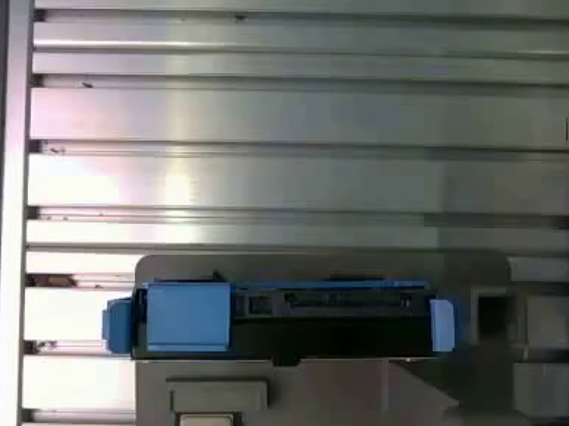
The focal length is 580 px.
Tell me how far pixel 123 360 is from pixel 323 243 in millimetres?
136

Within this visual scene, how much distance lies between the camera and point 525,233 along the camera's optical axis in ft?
1.16

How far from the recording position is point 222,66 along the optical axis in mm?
356

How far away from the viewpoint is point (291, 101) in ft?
1.17

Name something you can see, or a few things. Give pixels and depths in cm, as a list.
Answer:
- ribbed metal table (304, 85): 35.8 cm
- grey holder (377, 407): 32.9 cm

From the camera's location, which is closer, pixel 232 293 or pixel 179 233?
pixel 232 293

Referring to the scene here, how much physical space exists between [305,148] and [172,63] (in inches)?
3.75

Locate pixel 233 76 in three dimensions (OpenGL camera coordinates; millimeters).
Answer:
(-31, 82, -356)

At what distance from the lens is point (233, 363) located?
32.6 centimetres

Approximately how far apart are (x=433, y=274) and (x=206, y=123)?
0.16 m

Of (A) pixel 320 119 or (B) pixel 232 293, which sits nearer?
(B) pixel 232 293

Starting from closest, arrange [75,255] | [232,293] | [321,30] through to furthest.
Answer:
1. [232,293]
2. [75,255]
3. [321,30]

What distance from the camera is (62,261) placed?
0.34 meters

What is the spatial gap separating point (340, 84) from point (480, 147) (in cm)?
9.2

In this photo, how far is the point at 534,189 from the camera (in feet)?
1.17

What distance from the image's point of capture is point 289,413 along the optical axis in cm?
32.5

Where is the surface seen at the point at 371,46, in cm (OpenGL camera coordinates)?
(5.2, 10.1, -36.2)

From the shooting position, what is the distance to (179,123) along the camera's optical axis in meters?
0.35
